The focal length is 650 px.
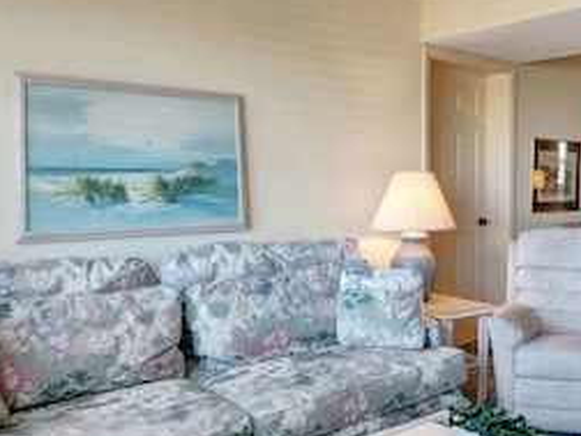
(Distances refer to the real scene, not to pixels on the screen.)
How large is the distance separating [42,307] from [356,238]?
1.81 meters

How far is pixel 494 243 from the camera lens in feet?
16.6

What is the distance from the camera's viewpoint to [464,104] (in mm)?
5009

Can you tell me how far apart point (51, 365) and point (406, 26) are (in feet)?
9.37

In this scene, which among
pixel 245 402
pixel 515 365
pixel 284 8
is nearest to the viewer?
pixel 245 402

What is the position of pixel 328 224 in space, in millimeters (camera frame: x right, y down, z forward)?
(256, 38, 3951)

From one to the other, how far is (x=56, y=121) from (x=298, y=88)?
1256 mm

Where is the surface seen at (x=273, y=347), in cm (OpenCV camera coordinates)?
(-4, 58, 310)

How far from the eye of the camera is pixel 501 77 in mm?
4914

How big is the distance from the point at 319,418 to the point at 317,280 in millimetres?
883

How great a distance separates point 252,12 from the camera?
3648mm

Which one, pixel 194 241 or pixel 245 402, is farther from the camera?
pixel 194 241

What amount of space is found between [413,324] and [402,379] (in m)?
0.37

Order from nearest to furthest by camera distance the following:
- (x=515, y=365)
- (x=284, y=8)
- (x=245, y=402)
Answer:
(x=245, y=402) → (x=515, y=365) → (x=284, y=8)

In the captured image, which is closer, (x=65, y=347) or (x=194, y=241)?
(x=65, y=347)

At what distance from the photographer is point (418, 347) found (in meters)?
3.12

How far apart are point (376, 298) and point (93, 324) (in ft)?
3.93

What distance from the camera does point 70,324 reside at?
2.78m

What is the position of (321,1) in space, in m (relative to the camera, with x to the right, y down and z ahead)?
(0.20, -1.28, 3.86)

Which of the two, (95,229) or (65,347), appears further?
(95,229)

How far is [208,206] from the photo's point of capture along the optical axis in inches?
139

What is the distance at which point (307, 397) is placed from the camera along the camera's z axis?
8.49ft

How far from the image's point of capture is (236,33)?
11.8ft
